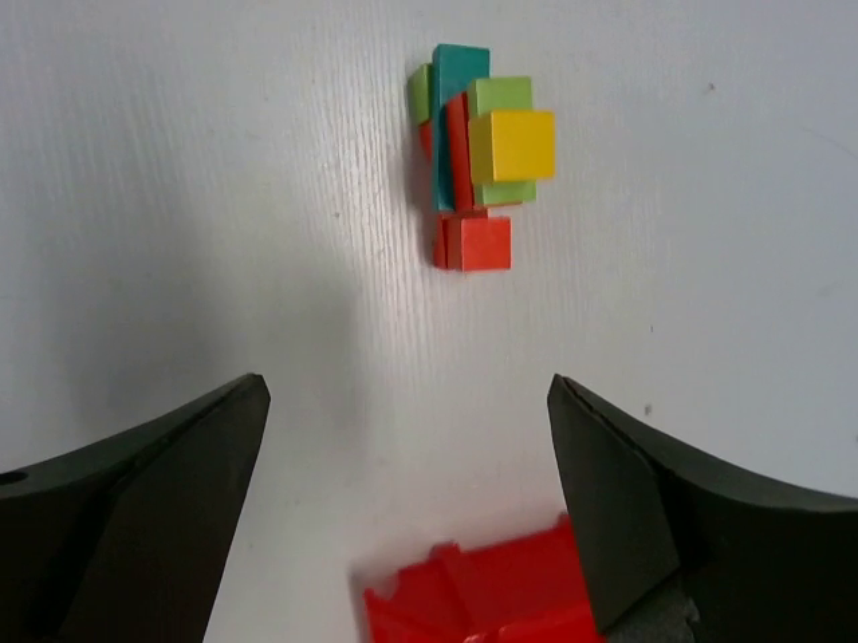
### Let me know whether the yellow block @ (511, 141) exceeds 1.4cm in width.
Yep

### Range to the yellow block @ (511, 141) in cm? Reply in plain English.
In this image, the depth of the yellow block @ (511, 141) is roughly 18.5cm.

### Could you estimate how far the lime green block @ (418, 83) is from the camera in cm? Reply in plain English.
The distance between the camera and the lime green block @ (418, 83) comes out to 26.0cm.

